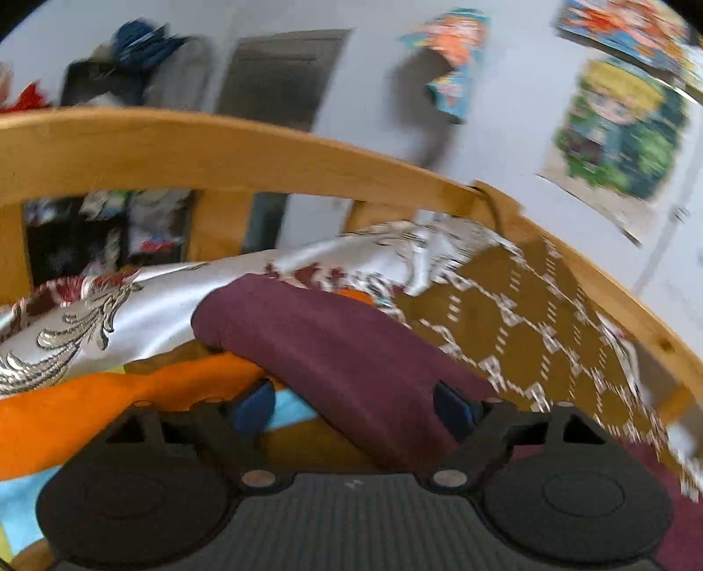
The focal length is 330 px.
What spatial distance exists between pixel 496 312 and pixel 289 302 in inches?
8.58

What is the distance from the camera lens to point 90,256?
3.474ft

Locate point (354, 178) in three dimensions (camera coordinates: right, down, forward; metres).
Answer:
(-0.001, -0.131, 0.323)

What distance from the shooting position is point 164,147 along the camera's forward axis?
162 mm

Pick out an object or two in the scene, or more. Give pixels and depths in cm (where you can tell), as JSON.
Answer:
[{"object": "white satin cloth", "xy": [145, 303], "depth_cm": 16.3}, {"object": "maroon fabric", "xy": [334, 352]}]

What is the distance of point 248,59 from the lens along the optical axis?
130.6cm

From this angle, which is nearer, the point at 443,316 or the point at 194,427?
the point at 194,427

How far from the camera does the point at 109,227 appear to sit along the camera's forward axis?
1.127 metres

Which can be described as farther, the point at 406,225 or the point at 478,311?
the point at 406,225

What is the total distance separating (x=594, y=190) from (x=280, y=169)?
60.1 centimetres

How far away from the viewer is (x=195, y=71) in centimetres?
128.7

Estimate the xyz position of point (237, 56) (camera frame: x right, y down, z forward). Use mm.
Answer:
(-649, -1365, 1304)

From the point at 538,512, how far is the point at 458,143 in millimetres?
808

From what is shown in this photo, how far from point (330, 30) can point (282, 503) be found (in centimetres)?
143.6

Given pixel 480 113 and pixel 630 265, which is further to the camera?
pixel 480 113

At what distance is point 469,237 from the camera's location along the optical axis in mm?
429

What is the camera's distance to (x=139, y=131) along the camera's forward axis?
0.142m

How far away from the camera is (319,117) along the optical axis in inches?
40.75
